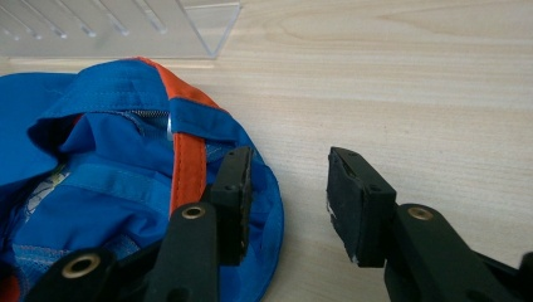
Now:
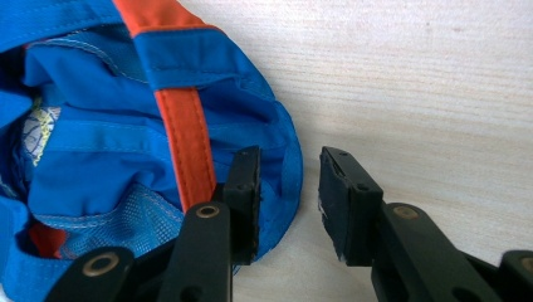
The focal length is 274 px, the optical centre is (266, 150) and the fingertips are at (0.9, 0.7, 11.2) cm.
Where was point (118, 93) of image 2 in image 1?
[139, 150]
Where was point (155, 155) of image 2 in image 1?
[152, 206]
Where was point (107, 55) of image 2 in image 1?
[141, 125]
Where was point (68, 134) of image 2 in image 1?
[86, 173]
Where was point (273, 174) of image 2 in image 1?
[255, 234]
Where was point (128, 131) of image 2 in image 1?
[137, 180]
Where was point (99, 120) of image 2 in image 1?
[117, 166]
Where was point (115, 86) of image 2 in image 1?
[139, 143]
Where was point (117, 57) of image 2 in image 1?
[147, 132]
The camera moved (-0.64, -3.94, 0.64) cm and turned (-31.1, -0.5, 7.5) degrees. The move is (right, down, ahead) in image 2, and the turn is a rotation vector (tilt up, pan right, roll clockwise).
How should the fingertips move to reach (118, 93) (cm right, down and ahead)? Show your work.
Match in image 1: (139, 150)
Lens distortion: small
Without the rotation = (139, 150) rotated by (31.1, 0.5, -7.5) degrees = (114, 6)
Parallax in y = 6 - 93 = -87 px
Pixels from centre = 6 - 150 = -144 px
Depth = (focal length · move down - pixels from centre · move ahead) / parallax = (274 · (-3.94) - (-144) · 0.64) / (-87) = (-1079.56 - (-92.16)) / (-87) = -987.4 / (-87) = 11.3 cm
Right of the camera = (x - centre x) · depth / focal length = (118 - 266) · 11.3 / 274 = -6.1 cm
Down from the camera = (y - centre y) · depth / focal length = (93 - 150) · 11.3 / 274 = -2.4 cm
Offset = (right, down, depth) - fingertips = (-6.1, -2.4, 11.3) - (0.9, 0.7, 11.2) = (-7.0, -3.1, 0.1) cm
Would closing now pinch that exact spot? no
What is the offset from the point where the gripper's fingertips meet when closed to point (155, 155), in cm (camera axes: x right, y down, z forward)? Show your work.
Match in image 1: (152, 206)
Lens distortion: small
Without the rotation = (152, 206) rotated by (31.1, 0.5, -7.5) degrees = (150, 68)
Parallax in y = 68 - 155 = -87 px
Pixels from centre = 68 - 150 = -82 px
Depth = (focal length · move down - pixels from centre · move ahead) / parallax = (274 · (-3.94) - (-82) · 0.64) / (-87) = (-1079.56 - (-52.48)) / (-87) = -1027.08 / (-87) = 11.8 cm
Right of the camera = (x - centre x) · depth / focal length = (155 - 266) · 11.8 / 274 = -4.8 cm
Down from the camera = (y - centre y) · depth / focal length = (155 - 150) · 11.8 / 274 = 0.2 cm
Offset = (right, down, depth) - fingertips = (-4.8, 0.2, 11.8) - (0.9, 0.7, 11.2) = (-5.7, -0.5, 0.6) cm
Would closing now pinch that exact spot? no
